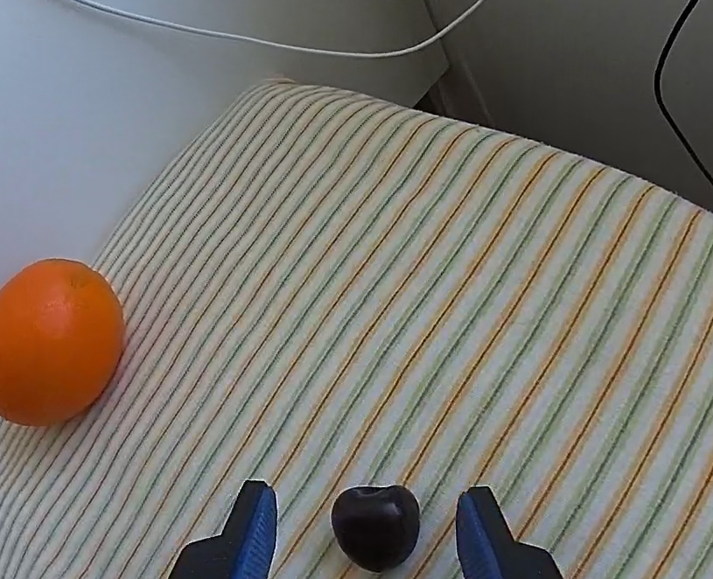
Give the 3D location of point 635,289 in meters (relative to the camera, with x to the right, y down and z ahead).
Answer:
(0.081, -0.002, 0.142)

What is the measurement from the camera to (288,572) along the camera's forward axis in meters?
0.14

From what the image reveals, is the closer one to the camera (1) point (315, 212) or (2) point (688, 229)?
(2) point (688, 229)

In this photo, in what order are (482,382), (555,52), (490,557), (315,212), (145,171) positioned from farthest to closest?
(555,52)
(145,171)
(315,212)
(482,382)
(490,557)

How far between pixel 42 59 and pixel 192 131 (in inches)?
3.84

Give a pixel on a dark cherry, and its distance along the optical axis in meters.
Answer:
(374, 526), 0.126 meters

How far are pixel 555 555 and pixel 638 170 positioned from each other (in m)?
0.30

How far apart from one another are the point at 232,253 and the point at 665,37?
0.24m

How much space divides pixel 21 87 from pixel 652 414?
11.05 inches

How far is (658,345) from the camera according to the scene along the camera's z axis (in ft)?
0.43

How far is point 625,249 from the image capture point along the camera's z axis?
0.15 m

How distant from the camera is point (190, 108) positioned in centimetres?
27.9

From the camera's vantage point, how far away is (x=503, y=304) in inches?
6.21

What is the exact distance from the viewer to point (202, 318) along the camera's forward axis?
207 mm

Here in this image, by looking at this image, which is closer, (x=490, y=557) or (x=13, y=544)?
(x=490, y=557)

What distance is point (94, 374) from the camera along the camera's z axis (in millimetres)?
200

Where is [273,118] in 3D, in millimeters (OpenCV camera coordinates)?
(-40, -84, 254)

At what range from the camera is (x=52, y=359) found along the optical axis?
18.5 centimetres
